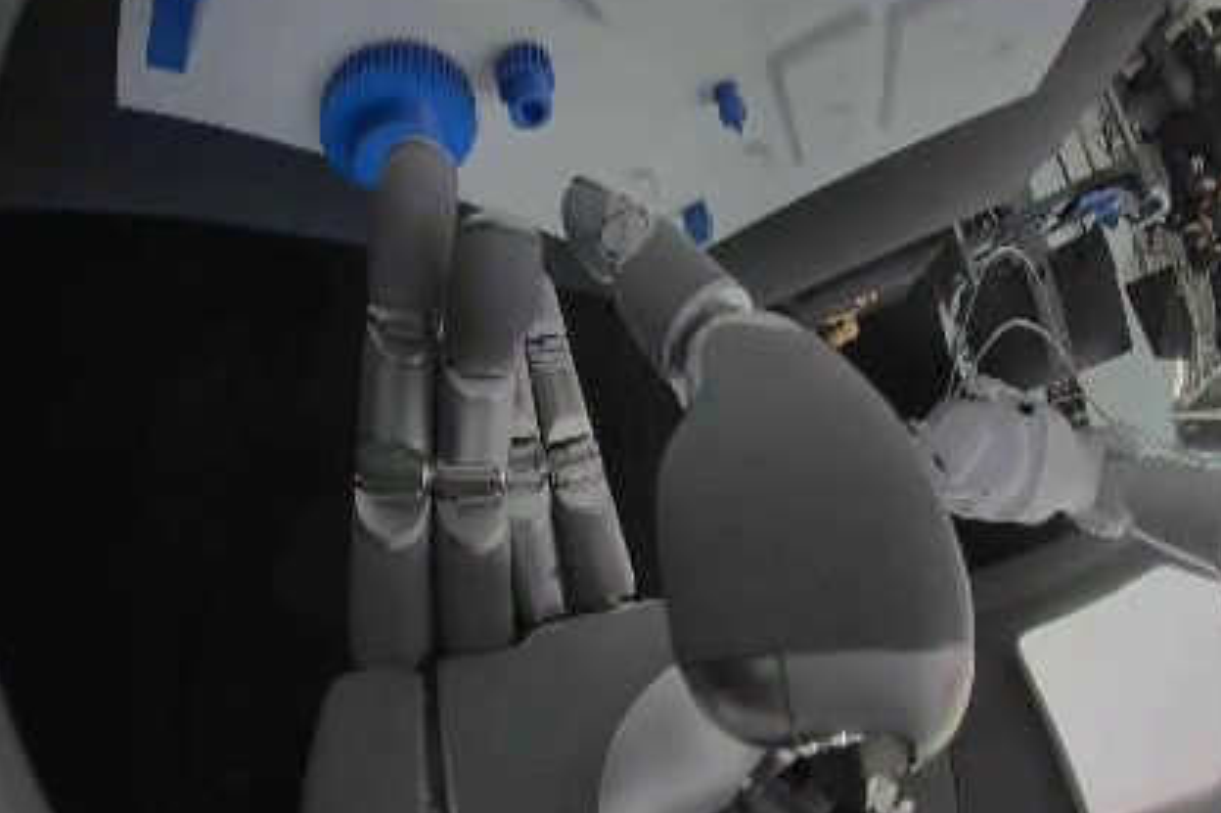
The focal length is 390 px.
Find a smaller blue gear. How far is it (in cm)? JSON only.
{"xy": [529, 80], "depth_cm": 11.6}
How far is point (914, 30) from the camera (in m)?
0.143
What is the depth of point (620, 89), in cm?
15.5
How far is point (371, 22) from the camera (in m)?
0.088
